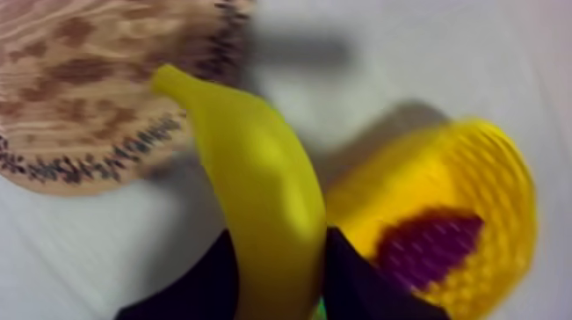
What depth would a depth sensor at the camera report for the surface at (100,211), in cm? Approximately 25.6 centimetres.
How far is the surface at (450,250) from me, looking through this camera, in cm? Approximately 27.2 centimetres.
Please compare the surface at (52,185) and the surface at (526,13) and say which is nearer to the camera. The surface at (52,185).
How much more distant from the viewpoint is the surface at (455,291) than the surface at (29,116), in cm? Approximately 4.2 centimetres.
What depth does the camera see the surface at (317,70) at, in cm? Approximately 27.6 centimetres.
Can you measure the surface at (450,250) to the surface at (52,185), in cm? Approximately 34.8 centimetres.
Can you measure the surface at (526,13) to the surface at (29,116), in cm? Approximately 53.7 centimetres.
